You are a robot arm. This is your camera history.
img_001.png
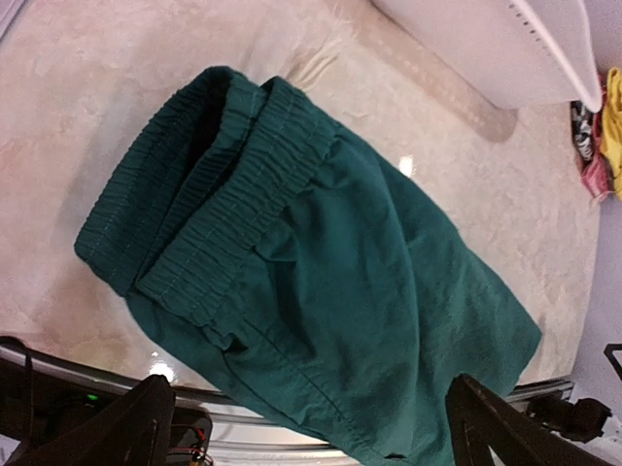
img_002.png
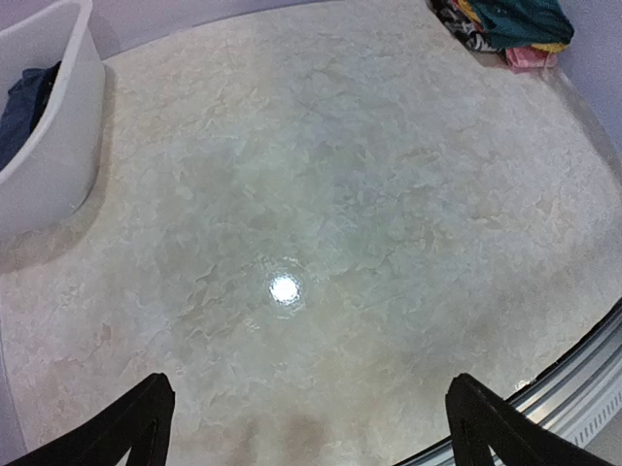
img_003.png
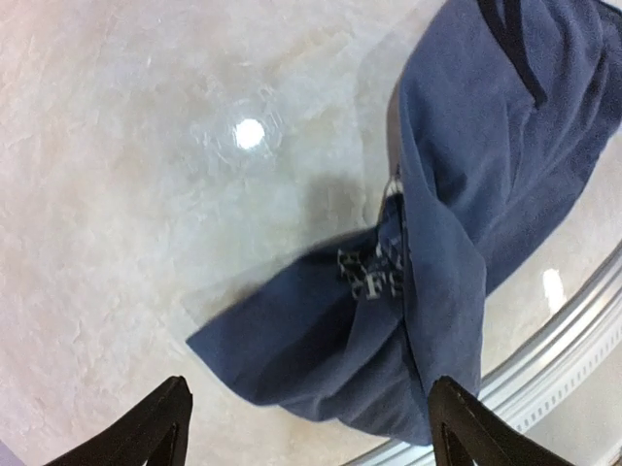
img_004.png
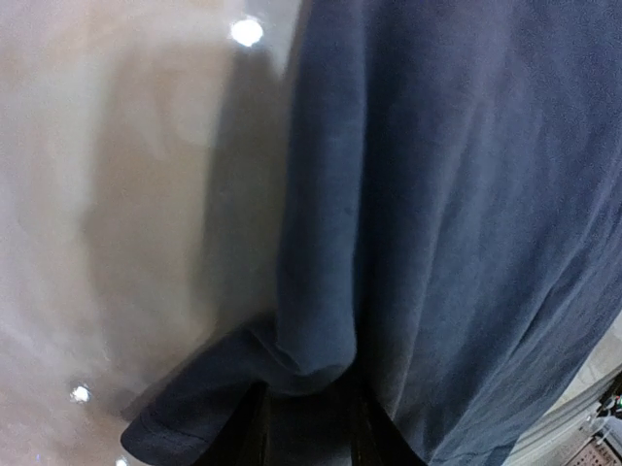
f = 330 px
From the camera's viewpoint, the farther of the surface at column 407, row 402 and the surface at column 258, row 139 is the surface at column 407, row 402.
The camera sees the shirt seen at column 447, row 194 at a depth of 0.080 m.
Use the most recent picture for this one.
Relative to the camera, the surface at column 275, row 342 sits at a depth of 0.084 m.
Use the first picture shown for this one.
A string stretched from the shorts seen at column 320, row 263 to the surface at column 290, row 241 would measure 0.026 m.
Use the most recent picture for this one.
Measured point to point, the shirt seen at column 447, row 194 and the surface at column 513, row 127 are 0.031 m apart.
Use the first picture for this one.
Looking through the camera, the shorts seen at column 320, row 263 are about 0.219 m away.
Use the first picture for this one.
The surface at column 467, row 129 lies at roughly 0.364 m from the camera.
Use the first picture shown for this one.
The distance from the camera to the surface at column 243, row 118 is 0.180 m.
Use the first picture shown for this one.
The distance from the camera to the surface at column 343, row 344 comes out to 0.230 m.
